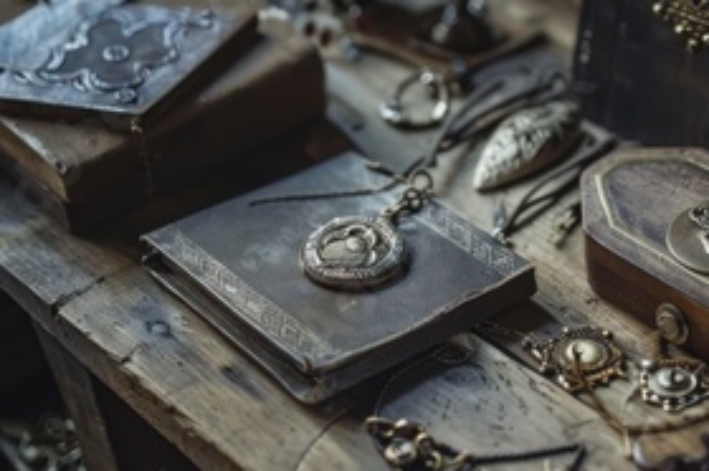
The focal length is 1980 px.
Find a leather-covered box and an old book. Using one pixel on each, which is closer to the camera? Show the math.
Leather-covered box: pixel (178, 132), depth ≈ 94.2 cm
Old book: pixel (322, 315), depth ≈ 85.2 cm
Comparison: 85.2 < 94.2
Closer to the camera: old book
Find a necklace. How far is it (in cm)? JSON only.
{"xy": [654, 388], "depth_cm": 84.1}
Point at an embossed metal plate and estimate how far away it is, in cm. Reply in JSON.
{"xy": [117, 62], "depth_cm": 95.7}
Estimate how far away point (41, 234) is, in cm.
93.6
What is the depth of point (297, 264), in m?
0.88
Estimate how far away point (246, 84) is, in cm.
96.0
